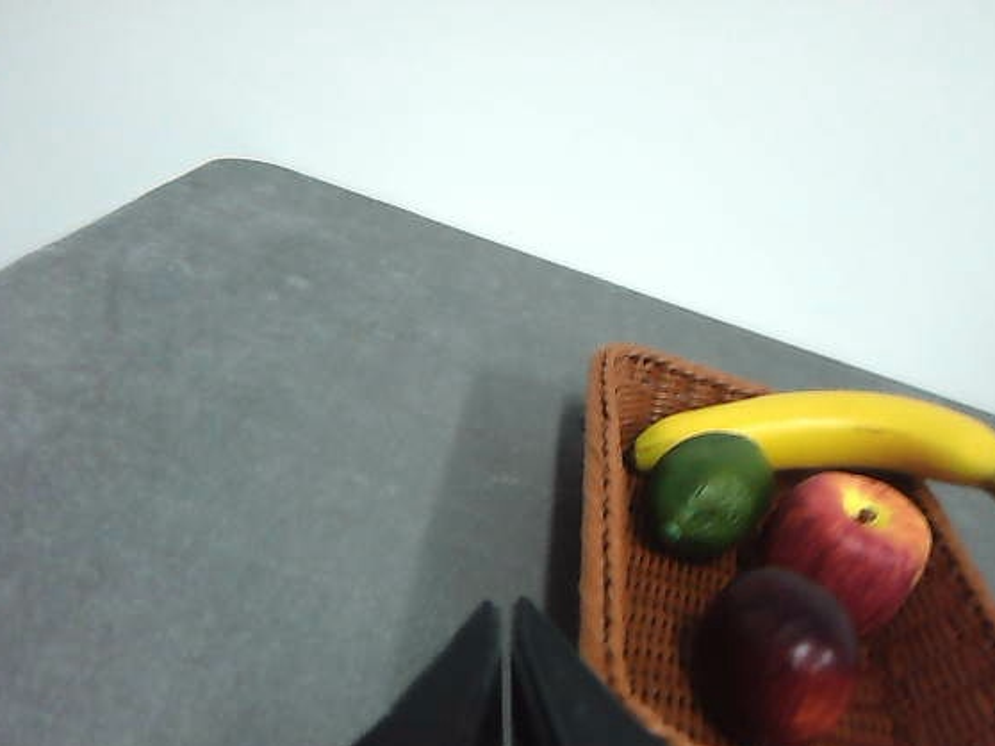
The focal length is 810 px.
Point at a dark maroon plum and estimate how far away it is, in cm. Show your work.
Position in the image: (781, 654)
Edge pixels: (713, 726), (836, 602)
Span in pixels = √((836 - 713)² + (726 - 602)²) = 175 px
Physical span ≈ 6.9 cm
Depth = focal length · physical span / span in pixels = 810 · 6.9 / 175 = 31.9 cm
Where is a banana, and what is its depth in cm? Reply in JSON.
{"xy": [831, 431], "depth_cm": 44.0}
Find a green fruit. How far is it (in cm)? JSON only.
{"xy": [712, 488], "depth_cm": 38.1}
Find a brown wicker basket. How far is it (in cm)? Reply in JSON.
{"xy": [608, 536], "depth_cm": 31.7}
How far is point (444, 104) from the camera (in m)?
0.674
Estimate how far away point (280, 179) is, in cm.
70.1
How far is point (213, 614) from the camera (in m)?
0.302
